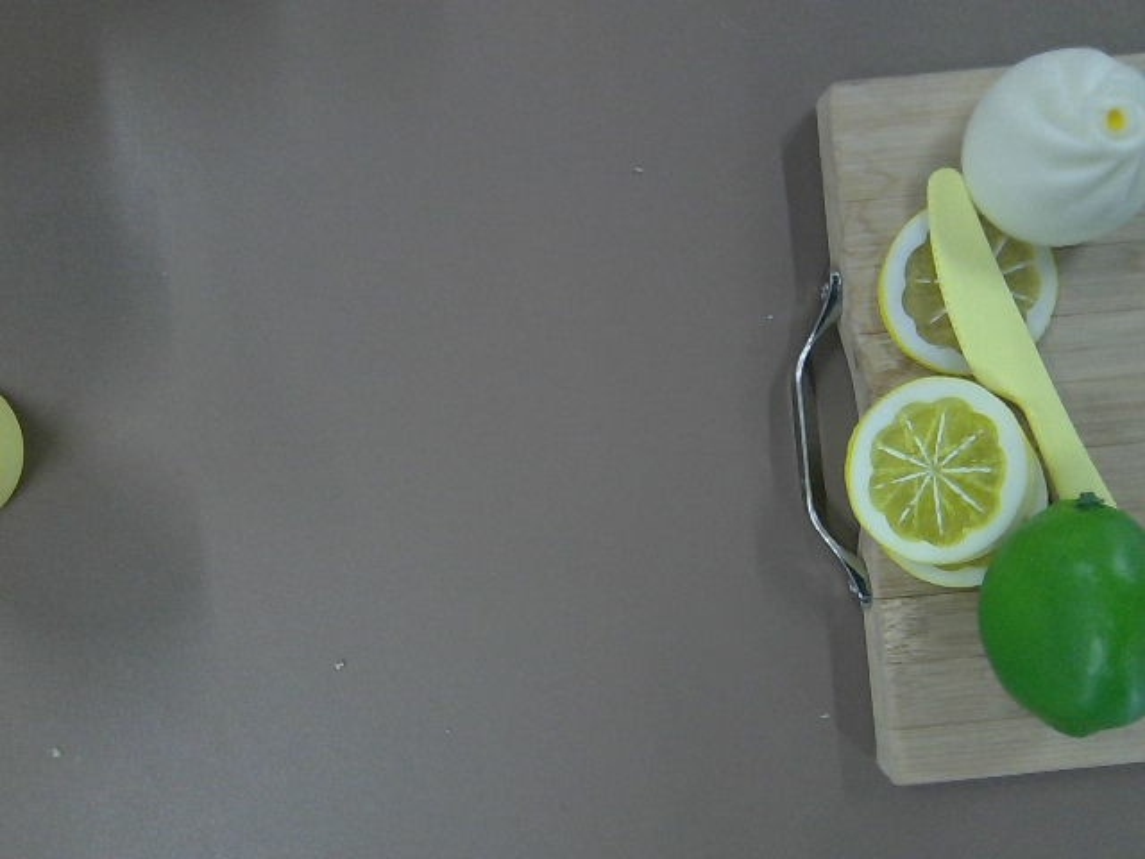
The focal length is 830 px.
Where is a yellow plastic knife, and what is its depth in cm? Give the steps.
Pixel: (992, 331)
Opposite edges: (969, 363), (1029, 335)
Size in the image = sqrt((1029 - 969)^2 + (363 - 335)^2) = 66 px
Real size: about 2.1 cm
Depth = focal length * real size / size in the image = 830 * 2.1 / 66 = 26.4 cm
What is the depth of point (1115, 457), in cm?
27.7
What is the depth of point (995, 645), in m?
0.249
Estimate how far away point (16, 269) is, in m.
0.296
